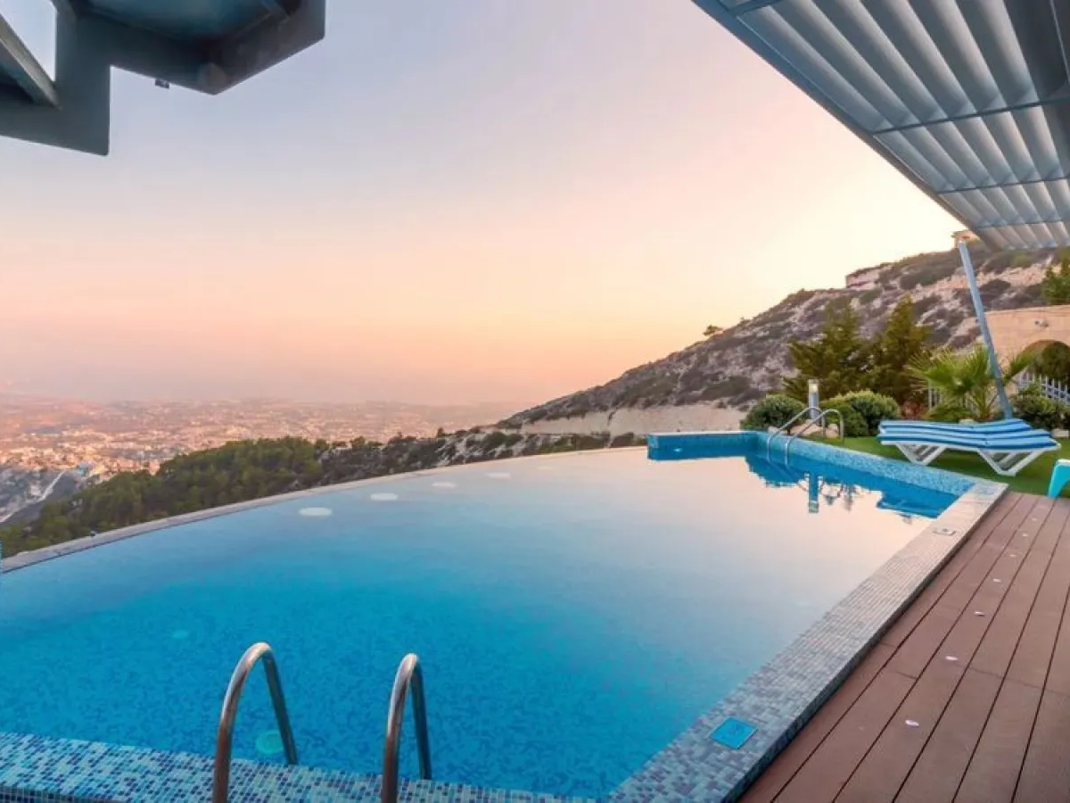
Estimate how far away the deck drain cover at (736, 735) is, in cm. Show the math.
Edge pixels: (744, 720), (721, 745)
Physical size ≈ 10.8 cm
Size in the image = √((744 − 721)² + (745 − 720)²) = 34 px
Focal length ≈ 660 px
Distance from the camera = focal length × physical size / size in the image = 660 × 10.8 / 34 = 209.6 cm
